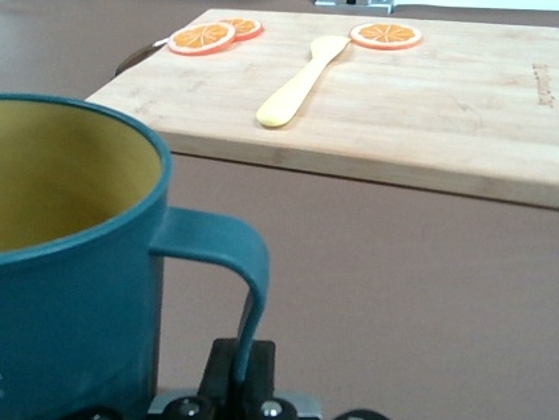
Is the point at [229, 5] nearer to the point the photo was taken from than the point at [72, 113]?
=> nope
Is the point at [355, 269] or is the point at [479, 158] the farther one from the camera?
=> the point at [479, 158]
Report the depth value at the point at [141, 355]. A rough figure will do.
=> 12 cm
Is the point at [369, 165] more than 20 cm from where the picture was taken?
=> yep
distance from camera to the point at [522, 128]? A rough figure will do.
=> 30 cm
